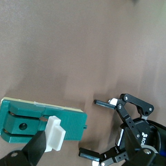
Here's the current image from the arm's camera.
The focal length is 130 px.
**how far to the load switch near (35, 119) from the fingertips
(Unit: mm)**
approximately 64 millimetres

